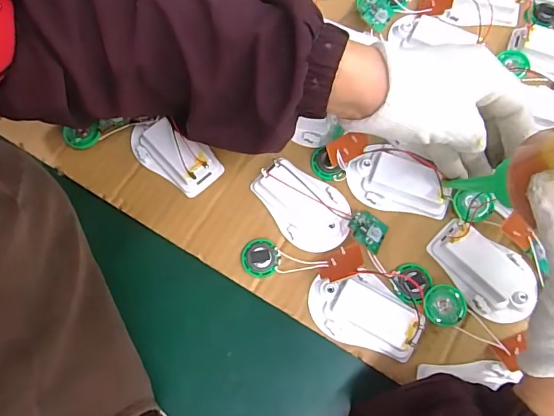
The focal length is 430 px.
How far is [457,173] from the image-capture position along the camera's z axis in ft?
0.998

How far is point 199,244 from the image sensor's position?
1.068ft

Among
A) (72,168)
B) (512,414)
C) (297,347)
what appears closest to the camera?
(512,414)

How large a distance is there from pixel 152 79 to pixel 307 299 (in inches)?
7.15

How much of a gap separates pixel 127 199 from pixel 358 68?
0.658ft

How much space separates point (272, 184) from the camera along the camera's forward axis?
12.70 inches

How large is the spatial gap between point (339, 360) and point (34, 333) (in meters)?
0.197

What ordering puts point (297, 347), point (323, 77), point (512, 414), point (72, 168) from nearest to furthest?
point (512, 414) < point (323, 77) < point (297, 347) < point (72, 168)

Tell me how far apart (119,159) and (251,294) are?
0.150 m

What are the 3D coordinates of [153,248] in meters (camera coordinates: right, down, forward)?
(-0.094, 0.031, 0.330)

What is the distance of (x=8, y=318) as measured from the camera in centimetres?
19.1

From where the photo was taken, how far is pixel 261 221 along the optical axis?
33.2 cm

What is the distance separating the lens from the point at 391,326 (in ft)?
0.959

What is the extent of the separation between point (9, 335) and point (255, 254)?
163 millimetres

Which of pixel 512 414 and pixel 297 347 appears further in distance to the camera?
pixel 297 347

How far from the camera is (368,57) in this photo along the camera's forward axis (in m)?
0.245

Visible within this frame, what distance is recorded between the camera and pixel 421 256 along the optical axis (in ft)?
1.062

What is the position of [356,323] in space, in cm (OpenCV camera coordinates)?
(5.4, 7.9, 29.6)

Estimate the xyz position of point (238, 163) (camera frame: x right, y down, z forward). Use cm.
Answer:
(-3.1, -3.6, 35.1)

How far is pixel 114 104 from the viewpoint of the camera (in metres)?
0.270

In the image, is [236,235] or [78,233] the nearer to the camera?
[78,233]

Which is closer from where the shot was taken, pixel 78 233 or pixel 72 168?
pixel 78 233

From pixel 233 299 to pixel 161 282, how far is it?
55 mm
